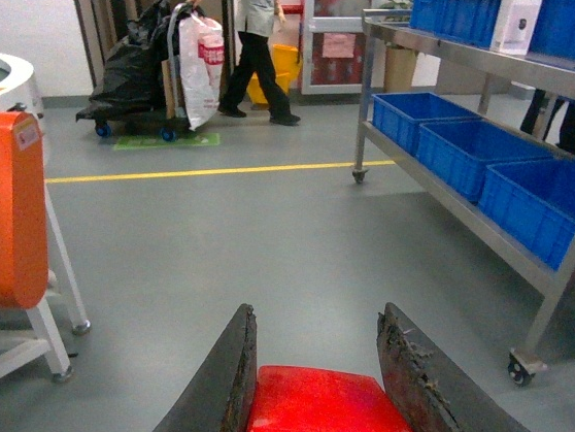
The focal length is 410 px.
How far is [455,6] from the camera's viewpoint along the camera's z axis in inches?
66.27

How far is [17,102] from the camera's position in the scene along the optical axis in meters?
1.069

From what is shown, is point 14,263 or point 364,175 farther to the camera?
point 364,175

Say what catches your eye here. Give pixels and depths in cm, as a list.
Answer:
- small red plastic block (331,414): 7.6 cm

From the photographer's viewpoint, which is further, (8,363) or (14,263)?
(8,363)

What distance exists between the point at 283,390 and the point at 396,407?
2.3 cm

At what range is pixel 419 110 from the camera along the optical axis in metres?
2.300

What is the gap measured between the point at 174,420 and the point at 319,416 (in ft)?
0.089

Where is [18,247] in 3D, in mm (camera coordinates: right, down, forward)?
(-598, 71, 903)

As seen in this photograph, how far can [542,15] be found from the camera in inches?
54.18

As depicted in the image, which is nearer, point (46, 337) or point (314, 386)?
point (314, 386)

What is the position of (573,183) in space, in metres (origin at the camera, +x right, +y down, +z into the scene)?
(1.009, -0.116, 1.479)

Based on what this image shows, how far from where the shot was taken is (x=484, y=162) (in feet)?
4.789

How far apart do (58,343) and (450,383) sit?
1.420m

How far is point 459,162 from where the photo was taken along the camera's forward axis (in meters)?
1.564

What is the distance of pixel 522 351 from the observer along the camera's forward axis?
1259mm

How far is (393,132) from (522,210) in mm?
910

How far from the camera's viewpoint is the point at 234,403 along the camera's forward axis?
0.068 m
